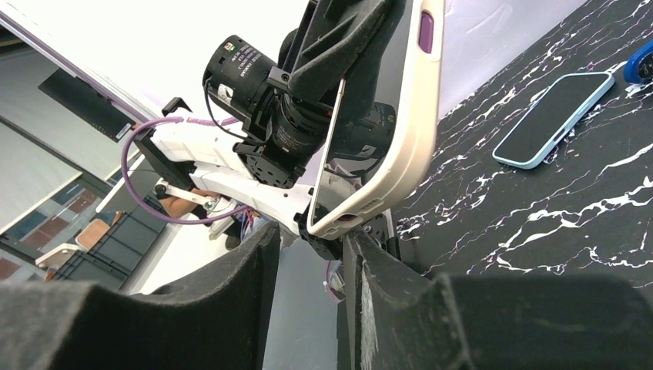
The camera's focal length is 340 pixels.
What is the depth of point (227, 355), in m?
0.072
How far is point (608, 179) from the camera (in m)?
0.330
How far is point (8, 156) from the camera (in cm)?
254.5
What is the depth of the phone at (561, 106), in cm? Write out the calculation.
Actual span ~ 15.5 cm
Endpoints: (508, 164), (593, 72)
Span in pixels = sqrt((593 - 508)**2 + (164 - 72)**2) = 125 px
Depth = focal length * actual span / span in pixels = 340 * 15.5 / 125 = 42.2 cm
